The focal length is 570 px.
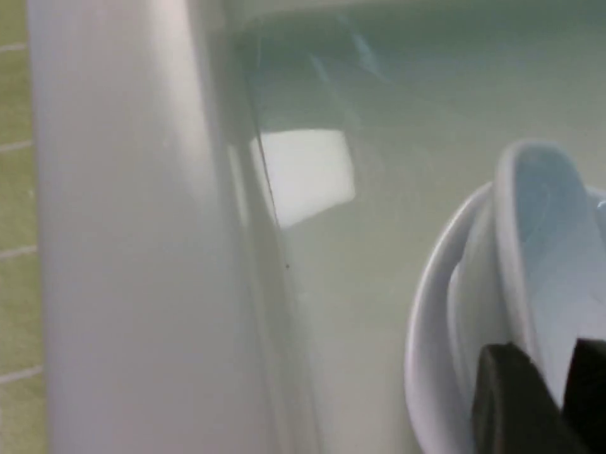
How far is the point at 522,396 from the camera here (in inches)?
3.44

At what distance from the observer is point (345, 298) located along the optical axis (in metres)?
0.228

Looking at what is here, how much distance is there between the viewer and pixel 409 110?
25.8cm

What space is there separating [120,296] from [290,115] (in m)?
0.109

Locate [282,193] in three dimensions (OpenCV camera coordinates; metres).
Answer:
(-0.009, -0.014, 0.246)

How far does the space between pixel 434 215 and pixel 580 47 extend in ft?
0.374

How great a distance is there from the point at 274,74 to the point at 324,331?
0.121 m

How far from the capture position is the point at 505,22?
271mm

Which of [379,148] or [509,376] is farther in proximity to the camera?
[379,148]

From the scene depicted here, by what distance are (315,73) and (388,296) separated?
11.0 cm

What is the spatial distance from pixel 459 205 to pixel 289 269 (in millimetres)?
77

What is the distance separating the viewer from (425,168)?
9.73 inches

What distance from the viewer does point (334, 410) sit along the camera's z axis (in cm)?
21.3

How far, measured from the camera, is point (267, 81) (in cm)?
26.6

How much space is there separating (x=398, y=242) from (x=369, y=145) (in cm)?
4.7

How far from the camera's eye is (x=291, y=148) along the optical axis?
10.01 inches

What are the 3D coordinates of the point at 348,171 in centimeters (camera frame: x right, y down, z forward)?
(2.0, -2.4, 24.8)

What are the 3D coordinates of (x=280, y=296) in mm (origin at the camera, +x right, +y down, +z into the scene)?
(-9, 27, 228)

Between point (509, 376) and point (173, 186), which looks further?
point (173, 186)

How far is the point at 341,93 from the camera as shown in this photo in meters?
0.262
